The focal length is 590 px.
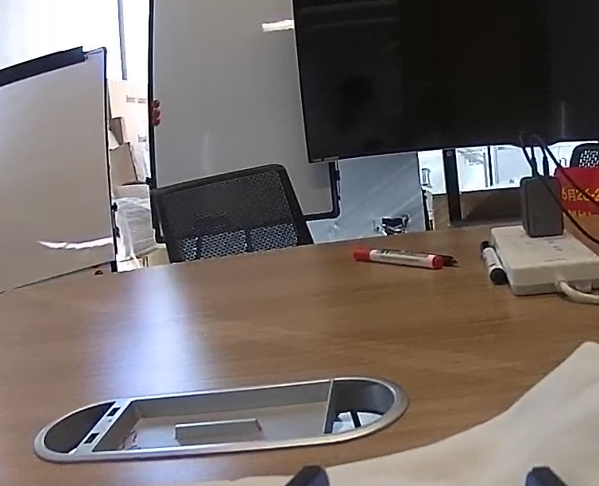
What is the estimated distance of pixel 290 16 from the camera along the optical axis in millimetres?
1601

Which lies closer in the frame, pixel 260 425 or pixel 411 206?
pixel 260 425

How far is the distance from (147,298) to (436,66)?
1.03 m

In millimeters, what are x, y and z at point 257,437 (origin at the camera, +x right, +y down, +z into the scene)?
(-24, 100, 301)

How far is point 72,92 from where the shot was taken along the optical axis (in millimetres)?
1721

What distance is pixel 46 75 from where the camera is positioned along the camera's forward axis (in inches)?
68.30

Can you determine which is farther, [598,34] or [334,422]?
[598,34]

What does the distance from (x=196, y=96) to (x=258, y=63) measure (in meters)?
0.20

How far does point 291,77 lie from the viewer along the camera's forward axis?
1611mm

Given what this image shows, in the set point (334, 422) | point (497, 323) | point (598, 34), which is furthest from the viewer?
point (598, 34)

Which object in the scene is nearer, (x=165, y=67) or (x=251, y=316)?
(x=251, y=316)

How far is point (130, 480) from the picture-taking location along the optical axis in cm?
27.1

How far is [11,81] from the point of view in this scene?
1.73 meters

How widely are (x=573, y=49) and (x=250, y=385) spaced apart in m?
1.37

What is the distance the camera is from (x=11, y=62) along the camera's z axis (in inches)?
87.14

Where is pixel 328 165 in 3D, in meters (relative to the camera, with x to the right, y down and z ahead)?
(0.073, -0.209, 1.601)

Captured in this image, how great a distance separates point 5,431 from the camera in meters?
0.36

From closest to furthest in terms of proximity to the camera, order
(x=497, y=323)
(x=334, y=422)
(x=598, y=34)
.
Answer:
1. (x=334, y=422)
2. (x=497, y=323)
3. (x=598, y=34)

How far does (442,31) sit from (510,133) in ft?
1.04

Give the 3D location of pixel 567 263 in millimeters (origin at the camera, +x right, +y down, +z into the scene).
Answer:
(223, 13, 462)

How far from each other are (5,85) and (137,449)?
5.882 feet

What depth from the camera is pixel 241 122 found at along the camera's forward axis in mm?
1643

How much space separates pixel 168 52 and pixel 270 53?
0.31m
